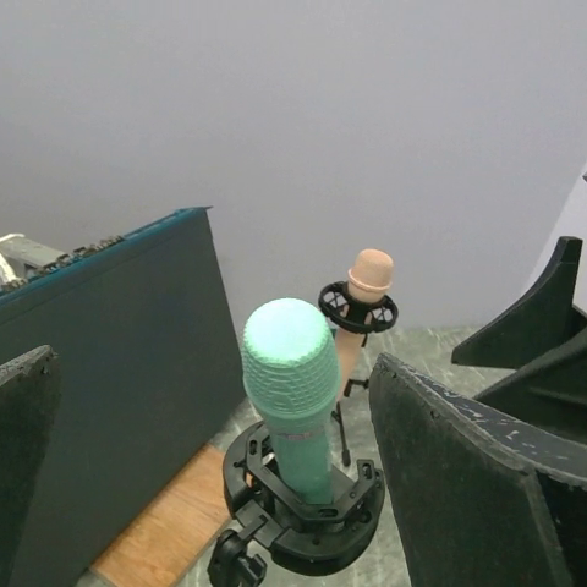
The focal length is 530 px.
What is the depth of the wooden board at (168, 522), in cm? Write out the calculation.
True size ≈ 8.4 cm
Endpoints: (149, 504), (201, 553)
Size in pixels = sqrt((201 - 149)^2 + (553 - 504)^2) = 71 px
Depth = focal length * true size / size in pixels = 530 * 8.4 / 71 = 62.7 cm
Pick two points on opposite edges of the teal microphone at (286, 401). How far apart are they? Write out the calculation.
True size ≈ 3.8 cm
Endpoints: (251, 401), (335, 401)
Size in pixels = 335 - 251 = 84 px
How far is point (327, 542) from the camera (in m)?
0.31
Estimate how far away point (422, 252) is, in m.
0.98
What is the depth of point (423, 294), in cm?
104.0
